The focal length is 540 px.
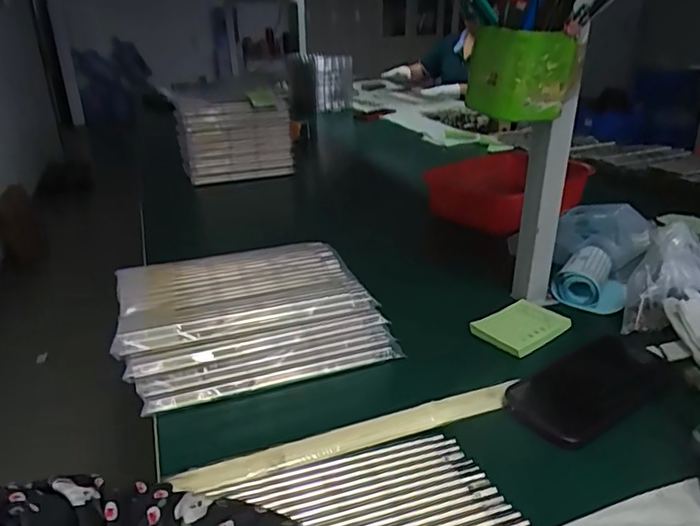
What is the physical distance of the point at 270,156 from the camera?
52.42 inches

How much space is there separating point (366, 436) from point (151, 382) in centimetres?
20.2

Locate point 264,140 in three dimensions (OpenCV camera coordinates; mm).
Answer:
(-206, -294, 1306)

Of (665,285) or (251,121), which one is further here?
(251,121)

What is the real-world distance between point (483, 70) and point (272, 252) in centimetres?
32.5

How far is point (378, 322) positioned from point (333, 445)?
0.147m

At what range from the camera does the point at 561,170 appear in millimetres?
609

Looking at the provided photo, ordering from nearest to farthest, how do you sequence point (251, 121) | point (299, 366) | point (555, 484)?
point (555, 484) < point (299, 366) < point (251, 121)

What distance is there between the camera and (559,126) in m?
0.574

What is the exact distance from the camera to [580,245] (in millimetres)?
731

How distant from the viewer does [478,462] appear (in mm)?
427

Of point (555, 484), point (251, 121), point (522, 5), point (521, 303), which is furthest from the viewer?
point (251, 121)

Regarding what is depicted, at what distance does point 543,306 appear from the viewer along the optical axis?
0.679 m

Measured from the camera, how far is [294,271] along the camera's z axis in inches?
25.33

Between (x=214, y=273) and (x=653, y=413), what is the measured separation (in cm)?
46.6

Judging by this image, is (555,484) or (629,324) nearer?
(555,484)

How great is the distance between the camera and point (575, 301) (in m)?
0.676

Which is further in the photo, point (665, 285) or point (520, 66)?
point (665, 285)

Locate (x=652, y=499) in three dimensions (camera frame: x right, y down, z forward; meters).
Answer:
(0.221, 0.173, 0.396)

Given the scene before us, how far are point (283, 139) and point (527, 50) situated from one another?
90.4 centimetres

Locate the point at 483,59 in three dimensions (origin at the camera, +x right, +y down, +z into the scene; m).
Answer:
(0.132, -0.200, 0.535)

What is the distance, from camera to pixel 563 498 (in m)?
0.397

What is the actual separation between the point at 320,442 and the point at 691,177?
3.241 ft
